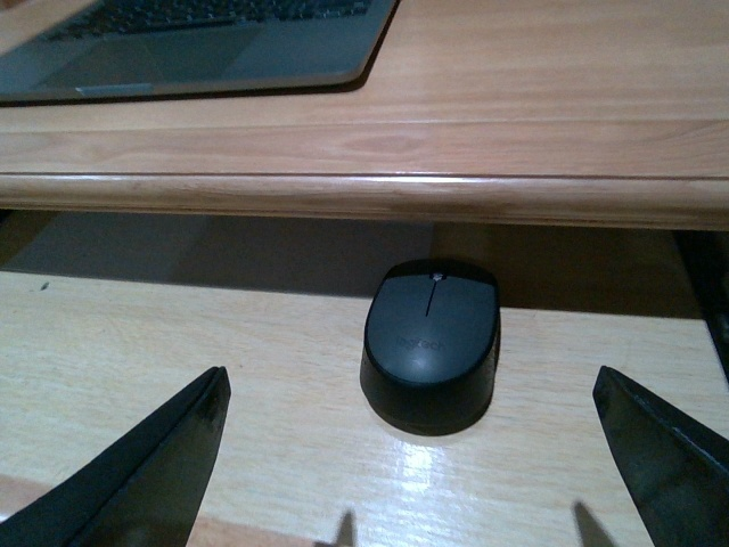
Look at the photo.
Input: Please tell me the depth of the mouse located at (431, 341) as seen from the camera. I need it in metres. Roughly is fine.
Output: 0.19 metres
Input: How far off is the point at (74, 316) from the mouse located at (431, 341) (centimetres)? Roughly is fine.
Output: 22 centimetres
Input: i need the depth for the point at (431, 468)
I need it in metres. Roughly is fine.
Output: 0.18 metres
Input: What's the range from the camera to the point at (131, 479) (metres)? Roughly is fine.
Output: 0.07 metres
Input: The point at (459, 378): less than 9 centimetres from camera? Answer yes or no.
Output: no
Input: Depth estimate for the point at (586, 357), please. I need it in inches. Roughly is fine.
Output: 8 inches
